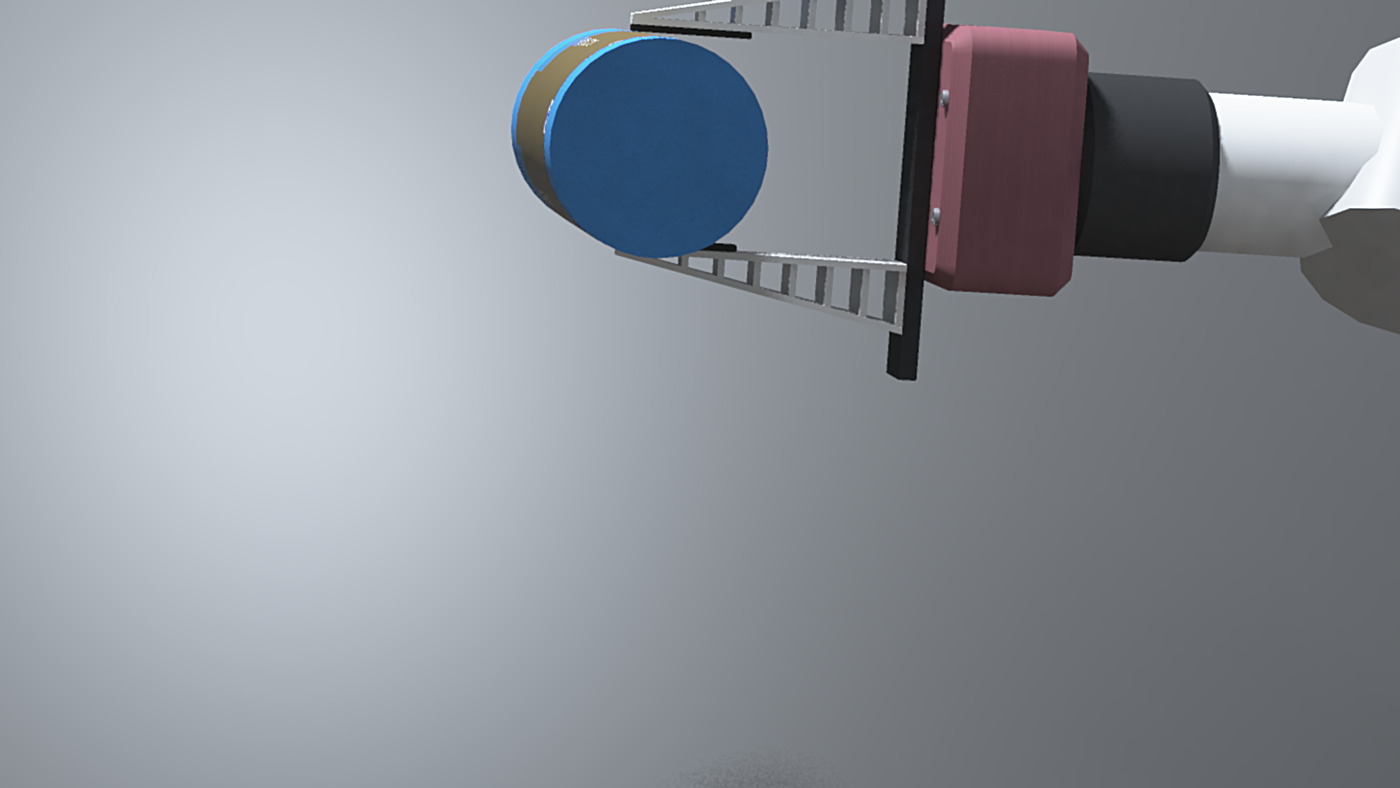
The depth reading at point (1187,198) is 1172 millimetres.
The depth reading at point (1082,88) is 1165 millimetres.
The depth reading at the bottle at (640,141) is 1093 millimetres.
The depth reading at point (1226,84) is 1494 millimetres.
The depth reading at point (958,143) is 1161 millimetres.
